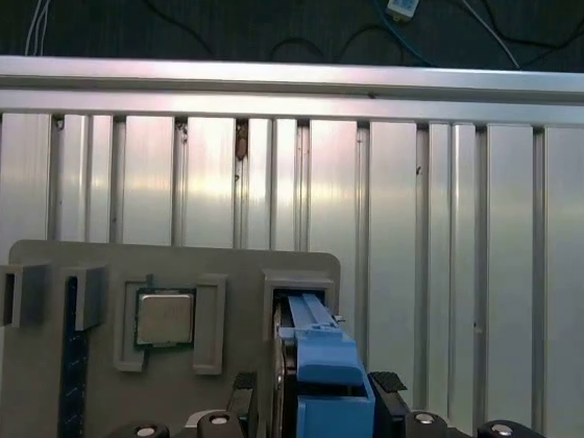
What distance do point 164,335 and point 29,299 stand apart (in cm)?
8.1

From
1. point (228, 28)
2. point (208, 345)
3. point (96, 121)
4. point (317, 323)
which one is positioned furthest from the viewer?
point (228, 28)

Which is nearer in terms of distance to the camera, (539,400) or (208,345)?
(208,345)

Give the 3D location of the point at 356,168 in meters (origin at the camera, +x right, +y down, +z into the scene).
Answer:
(0.042, -0.033, 0.275)

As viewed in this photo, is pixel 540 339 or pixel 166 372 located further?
pixel 540 339

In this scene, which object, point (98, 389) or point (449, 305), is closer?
point (98, 389)

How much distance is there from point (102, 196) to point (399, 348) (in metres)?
0.22

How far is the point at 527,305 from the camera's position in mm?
274

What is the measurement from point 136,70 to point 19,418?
231 mm

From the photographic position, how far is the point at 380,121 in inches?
10.98

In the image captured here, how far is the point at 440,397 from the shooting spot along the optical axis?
268 mm

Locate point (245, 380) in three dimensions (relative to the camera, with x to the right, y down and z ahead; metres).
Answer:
(-0.016, 0.056, 0.142)

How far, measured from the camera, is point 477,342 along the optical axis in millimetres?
274

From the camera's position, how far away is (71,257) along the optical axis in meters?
0.25

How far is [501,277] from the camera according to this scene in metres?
0.28

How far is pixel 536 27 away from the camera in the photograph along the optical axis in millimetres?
1178

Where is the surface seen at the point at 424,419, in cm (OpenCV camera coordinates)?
(3.5, 5.4, 10.8)

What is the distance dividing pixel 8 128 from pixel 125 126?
0.07m

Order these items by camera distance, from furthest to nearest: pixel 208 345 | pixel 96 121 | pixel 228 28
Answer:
pixel 228 28, pixel 96 121, pixel 208 345

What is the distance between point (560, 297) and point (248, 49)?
1.05 metres

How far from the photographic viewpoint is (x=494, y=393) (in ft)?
0.89

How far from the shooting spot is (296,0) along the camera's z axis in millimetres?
1147

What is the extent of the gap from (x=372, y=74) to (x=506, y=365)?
21.3cm
